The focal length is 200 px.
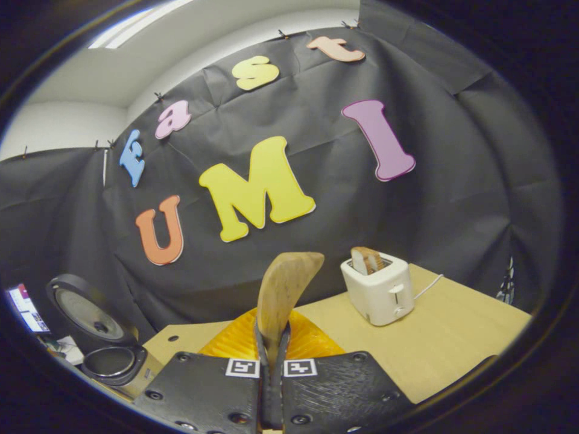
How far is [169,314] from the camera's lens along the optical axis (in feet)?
2.503

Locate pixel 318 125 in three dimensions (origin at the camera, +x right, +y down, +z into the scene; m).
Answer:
(0.100, -0.334, 0.577)

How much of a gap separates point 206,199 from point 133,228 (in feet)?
1.706

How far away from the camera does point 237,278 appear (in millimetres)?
656

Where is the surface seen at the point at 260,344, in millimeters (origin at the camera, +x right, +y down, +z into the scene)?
(-13, 75, 82)

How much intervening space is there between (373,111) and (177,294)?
1.121 metres

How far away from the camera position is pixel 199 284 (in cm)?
68.9

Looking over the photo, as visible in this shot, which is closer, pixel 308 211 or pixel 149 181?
pixel 308 211

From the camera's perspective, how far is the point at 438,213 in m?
0.563

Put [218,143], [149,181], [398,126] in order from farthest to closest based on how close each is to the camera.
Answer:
[149,181]
[218,143]
[398,126]

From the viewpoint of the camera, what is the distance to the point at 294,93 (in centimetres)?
59.6

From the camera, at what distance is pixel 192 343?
20.91 inches

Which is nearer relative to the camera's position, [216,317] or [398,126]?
[398,126]

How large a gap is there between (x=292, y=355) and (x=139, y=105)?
2.368 m

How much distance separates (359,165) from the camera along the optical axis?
55.7 centimetres

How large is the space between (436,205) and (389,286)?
42.0 cm

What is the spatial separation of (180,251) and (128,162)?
0.738 metres

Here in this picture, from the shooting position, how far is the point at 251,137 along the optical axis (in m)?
0.634

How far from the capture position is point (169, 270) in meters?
0.727

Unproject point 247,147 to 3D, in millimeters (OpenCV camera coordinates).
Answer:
(-137, -275, 637)

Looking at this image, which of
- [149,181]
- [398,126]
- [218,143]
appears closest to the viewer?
[398,126]

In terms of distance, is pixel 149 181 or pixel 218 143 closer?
pixel 218 143

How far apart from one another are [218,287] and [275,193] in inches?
17.62
